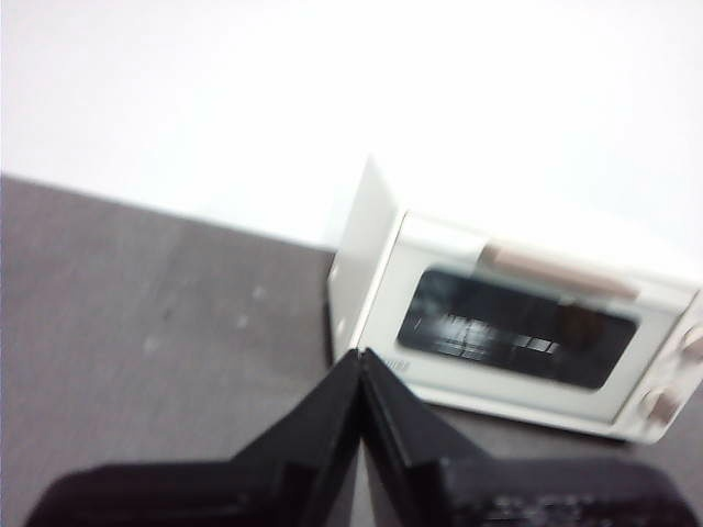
depth reading for the oven at pixel (517,318) (cm): 45.9
the oven at pixel (517,318) sideways distance from gripper (cm; count left as positive): -14.4
the beige handle at pixel (556,269) sideways correction (cm; use signs: + is left): -16.3
